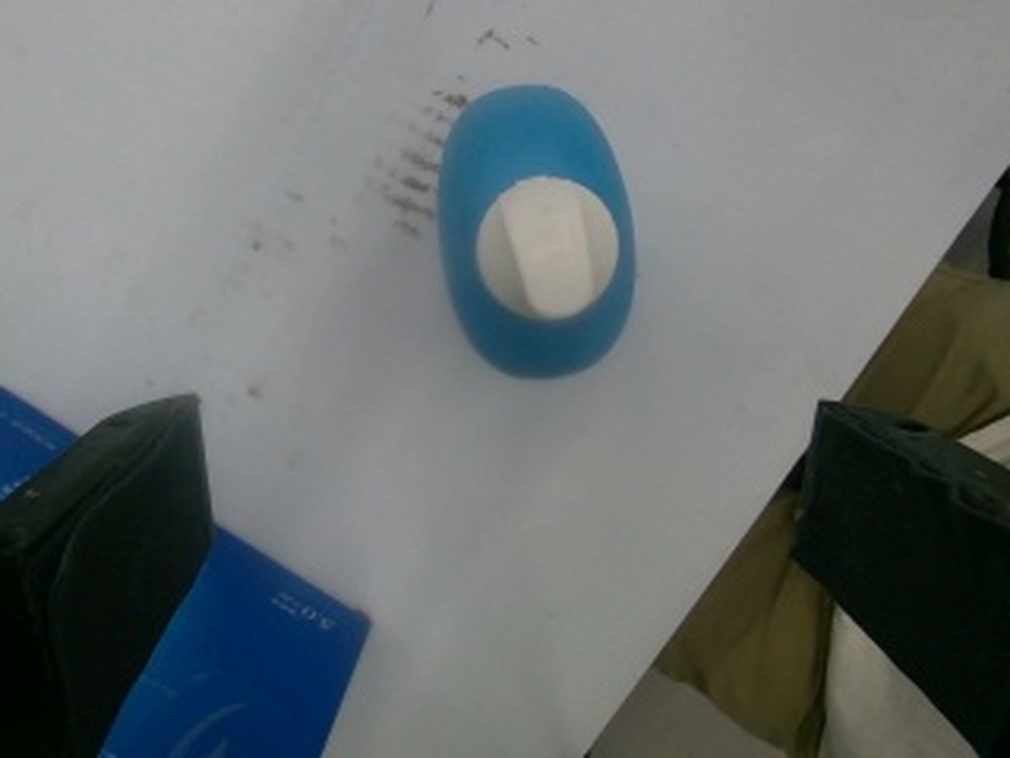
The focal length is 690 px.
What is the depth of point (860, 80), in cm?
32.3
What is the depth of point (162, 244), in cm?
35.8
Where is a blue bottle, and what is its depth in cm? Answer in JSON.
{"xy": [531, 197], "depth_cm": 15.7}
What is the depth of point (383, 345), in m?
0.356
